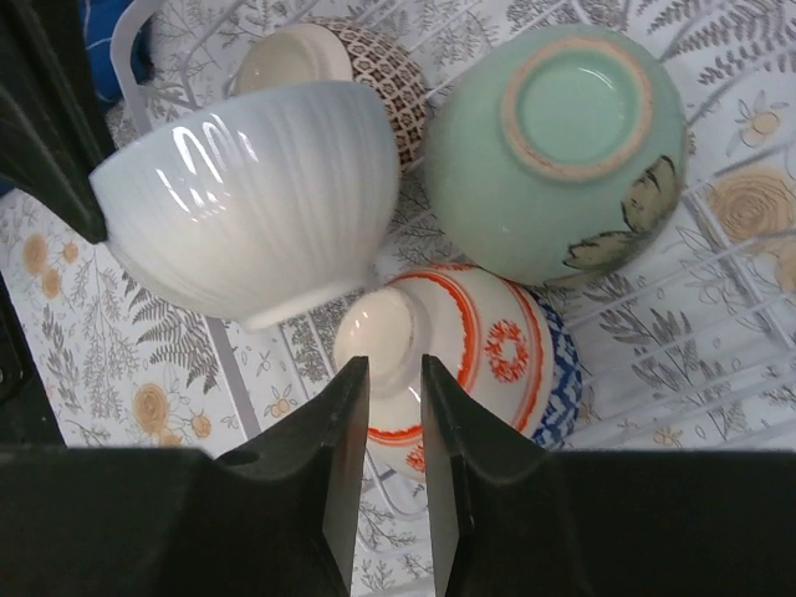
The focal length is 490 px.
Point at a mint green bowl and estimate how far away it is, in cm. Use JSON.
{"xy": [556, 142], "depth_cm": 17.6}
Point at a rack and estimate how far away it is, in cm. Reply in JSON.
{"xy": [723, 388], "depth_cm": 23.6}
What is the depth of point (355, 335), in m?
0.22
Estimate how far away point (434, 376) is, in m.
0.12
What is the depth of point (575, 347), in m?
0.27
